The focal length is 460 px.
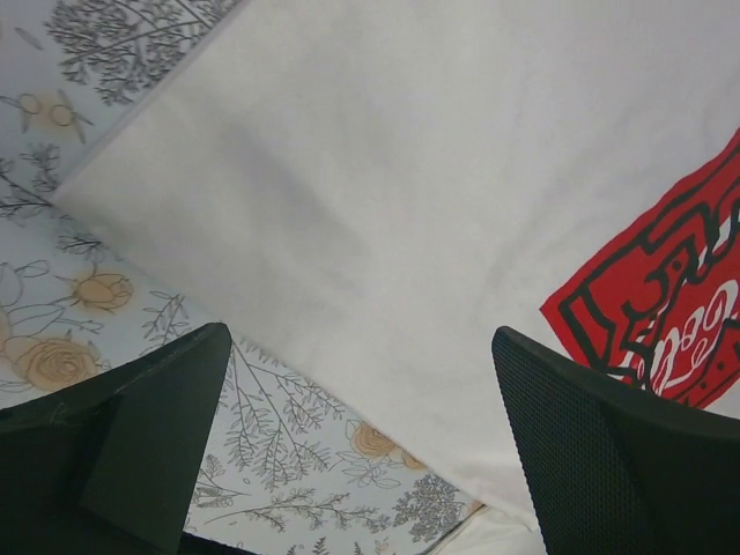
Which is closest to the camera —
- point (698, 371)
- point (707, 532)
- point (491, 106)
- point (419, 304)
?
point (707, 532)

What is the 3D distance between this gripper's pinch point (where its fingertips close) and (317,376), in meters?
0.096

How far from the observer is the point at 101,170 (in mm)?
163

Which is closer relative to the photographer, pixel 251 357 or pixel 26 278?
pixel 26 278

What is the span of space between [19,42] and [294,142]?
0.092 meters

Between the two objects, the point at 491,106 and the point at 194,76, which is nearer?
the point at 194,76

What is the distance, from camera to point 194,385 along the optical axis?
4.84 inches

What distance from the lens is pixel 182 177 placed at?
0.568 ft

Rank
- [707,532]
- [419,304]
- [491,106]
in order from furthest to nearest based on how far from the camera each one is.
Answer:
[419,304] > [491,106] > [707,532]

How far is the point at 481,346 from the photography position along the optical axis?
0.272 meters

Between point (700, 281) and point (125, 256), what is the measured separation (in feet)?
1.198

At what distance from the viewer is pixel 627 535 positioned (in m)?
0.075

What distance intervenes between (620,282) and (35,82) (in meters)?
0.316

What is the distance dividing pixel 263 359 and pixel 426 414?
0.115 m

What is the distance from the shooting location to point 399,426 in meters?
0.277

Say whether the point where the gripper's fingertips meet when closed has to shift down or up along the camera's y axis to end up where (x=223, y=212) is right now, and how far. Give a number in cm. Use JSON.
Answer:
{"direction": "up", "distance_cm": 4.6}

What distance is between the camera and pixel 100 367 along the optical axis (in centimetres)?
19.4

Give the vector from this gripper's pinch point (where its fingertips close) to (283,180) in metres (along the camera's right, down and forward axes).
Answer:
(-0.030, -0.060, 0.038)

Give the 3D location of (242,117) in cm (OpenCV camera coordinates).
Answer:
(-4.5, -6.2, 17.1)

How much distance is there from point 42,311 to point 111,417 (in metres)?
0.124

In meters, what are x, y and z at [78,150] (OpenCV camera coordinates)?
(-0.099, -0.046, 0.158)

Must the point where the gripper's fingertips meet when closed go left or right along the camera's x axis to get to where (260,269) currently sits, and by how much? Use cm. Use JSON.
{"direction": "left", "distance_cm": 4.3}

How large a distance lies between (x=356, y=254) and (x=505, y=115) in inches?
3.75

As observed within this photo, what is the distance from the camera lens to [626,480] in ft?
0.244

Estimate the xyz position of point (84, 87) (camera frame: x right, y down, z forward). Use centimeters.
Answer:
(-9.3, -6.5, 15.0)

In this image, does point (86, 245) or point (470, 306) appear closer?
point (86, 245)

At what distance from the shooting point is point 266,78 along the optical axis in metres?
0.168
